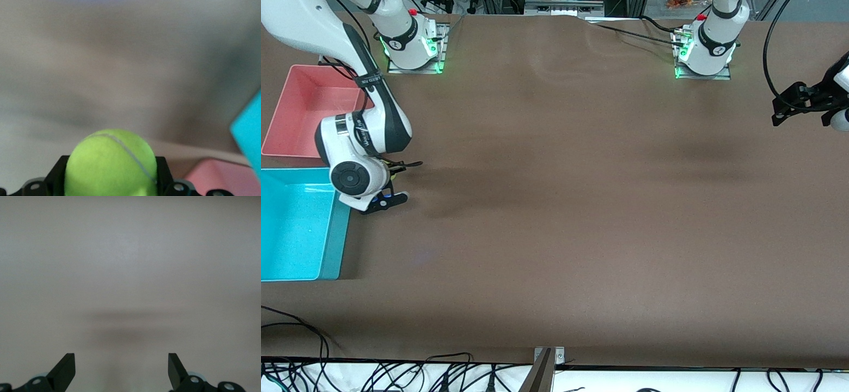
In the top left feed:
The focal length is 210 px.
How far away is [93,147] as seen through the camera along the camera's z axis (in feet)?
0.464

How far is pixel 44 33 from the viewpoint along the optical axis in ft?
0.543

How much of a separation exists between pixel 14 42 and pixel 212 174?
0.246 m

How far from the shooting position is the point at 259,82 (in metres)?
0.210

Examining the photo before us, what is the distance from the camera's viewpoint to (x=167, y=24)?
6.68 inches

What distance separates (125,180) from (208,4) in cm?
14.4

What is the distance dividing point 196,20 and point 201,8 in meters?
0.010

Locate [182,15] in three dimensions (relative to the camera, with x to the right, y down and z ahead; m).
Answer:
(0.042, -0.067, 0.167)

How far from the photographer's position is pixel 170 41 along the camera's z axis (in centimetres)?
18.0

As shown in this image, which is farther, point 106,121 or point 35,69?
point 106,121

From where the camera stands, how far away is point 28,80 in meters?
0.194

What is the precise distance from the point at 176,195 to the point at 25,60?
0.159 metres

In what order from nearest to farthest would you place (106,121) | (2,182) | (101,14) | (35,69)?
(101,14) → (35,69) → (106,121) → (2,182)

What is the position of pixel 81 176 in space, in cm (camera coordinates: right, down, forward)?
(-3.0, 4.8, 13.0)

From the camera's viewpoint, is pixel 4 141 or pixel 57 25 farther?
pixel 4 141

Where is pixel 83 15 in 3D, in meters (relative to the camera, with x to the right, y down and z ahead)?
(-0.036, -0.064, 0.160)

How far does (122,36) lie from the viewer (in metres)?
0.173

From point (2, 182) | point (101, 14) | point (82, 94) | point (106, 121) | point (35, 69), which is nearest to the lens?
point (101, 14)

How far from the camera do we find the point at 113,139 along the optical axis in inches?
5.78

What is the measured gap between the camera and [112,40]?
17.5 cm

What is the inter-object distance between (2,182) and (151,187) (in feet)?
0.811

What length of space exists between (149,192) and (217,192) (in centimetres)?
4.1

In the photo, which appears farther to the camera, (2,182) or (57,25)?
(2,182)
